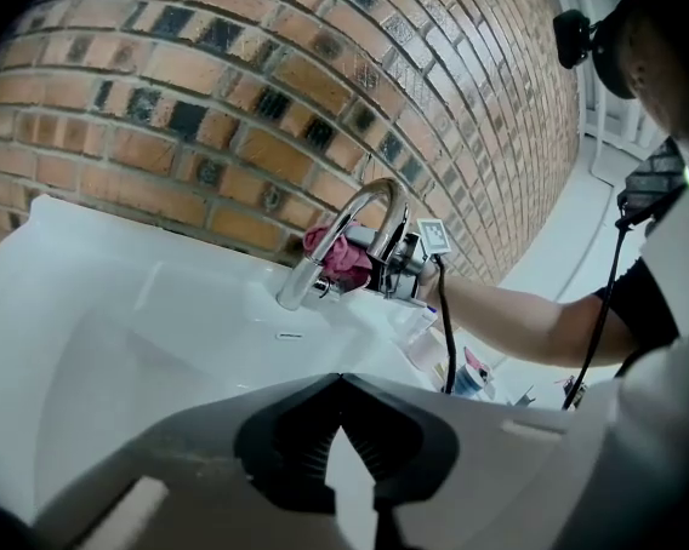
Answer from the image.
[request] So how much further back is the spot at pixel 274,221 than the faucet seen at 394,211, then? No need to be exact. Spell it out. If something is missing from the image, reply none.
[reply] Fourteen centimetres.
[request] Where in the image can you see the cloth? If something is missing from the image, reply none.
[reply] 337,257
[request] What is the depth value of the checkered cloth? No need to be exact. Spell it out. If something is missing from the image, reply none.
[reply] none
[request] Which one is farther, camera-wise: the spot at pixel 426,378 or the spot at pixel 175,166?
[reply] The spot at pixel 426,378.
